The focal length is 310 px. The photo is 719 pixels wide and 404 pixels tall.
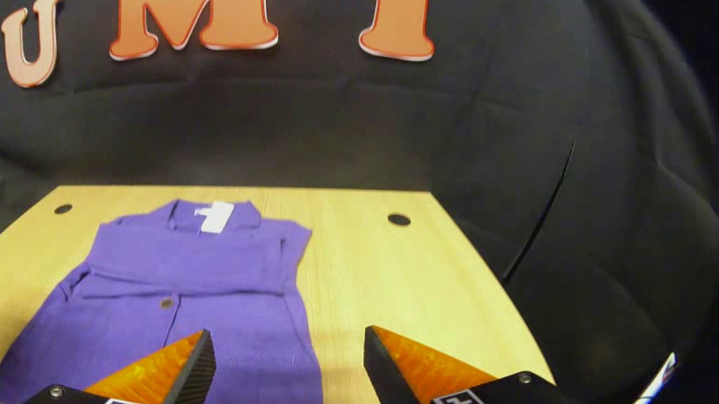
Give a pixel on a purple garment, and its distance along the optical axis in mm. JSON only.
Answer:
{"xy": [201, 316], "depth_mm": 325}

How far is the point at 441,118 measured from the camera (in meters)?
0.66

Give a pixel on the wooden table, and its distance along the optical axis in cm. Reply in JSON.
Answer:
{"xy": [388, 289], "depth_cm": 46.3}

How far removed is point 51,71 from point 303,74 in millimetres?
599

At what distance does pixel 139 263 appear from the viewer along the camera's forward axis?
371mm

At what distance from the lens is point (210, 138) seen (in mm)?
592

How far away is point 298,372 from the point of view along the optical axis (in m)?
0.29

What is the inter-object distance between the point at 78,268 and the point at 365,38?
27.30 inches

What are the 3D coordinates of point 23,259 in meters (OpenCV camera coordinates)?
(-0.640, 0.128, 0.293)

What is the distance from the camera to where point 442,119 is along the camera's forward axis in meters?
0.66

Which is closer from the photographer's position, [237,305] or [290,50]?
[237,305]

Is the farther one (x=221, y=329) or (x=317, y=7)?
(x=317, y=7)

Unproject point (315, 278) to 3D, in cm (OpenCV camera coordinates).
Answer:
(-6.5, 13.7, 46.1)

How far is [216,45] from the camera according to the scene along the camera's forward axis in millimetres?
442

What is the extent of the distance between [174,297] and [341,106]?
0.51m

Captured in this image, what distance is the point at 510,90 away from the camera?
2.032 feet

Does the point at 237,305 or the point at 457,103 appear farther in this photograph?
the point at 457,103

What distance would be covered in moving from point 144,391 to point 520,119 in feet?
2.76

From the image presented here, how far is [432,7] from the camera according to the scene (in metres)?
0.47

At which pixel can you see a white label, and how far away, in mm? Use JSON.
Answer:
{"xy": [216, 216], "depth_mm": 573}
